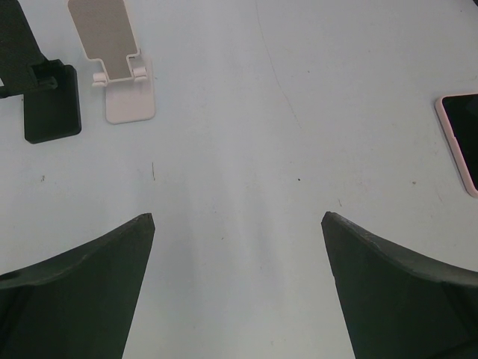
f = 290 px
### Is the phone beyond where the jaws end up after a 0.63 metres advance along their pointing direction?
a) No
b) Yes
a

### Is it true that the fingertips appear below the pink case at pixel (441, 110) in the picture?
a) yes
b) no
a

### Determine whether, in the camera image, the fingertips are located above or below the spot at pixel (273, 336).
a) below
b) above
b

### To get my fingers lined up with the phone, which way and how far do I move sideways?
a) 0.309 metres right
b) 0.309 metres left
a

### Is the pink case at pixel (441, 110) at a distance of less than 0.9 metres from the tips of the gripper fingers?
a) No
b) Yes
b

